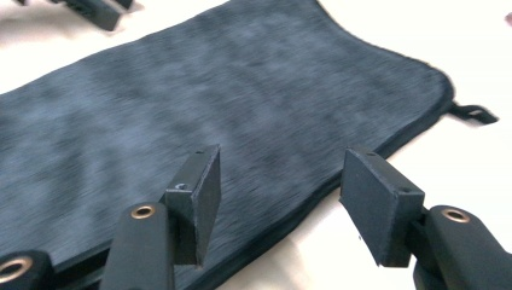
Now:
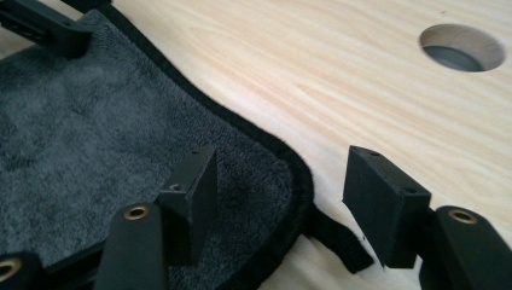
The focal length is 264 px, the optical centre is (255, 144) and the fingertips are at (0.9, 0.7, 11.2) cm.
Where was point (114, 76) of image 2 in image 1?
[295, 21]
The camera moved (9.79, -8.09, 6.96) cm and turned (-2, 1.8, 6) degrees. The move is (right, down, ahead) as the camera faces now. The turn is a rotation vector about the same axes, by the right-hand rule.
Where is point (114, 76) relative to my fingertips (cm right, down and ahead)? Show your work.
In image 1: (295, 21)
Lens distortion: small
Without the rotation = (295, 21) rotated by (2, -1.8, -6) degrees = (273, 7)
Shift in x = 273 − 114 = 159 px
Pixels from centre = 273 − 255 = 18 px
Depth = (focal length × move right − pixels from centre × move ahead) / shift = (264 × 9.79 − 18 × 6.96) / 159 = (2584.56 − 125.28) / 159 = 2459.28 / 159 = 15.5 cm
Right of the camera = (x − centre x) × depth / focal length = (114 − 255) × 15.5 / 264 = -8.3 cm
Down from the camera = (y − centre y) × depth / focal length = (76 − 144) × 15.5 / 264 = -4.0 cm
From the fingertips = (right, down, depth) − fingertips = (-8.3, -4.0, 15.5) − (0.9, 0.7, 11.2) = (-9.2, -4.7, 4.3) cm
Between the fingers? no
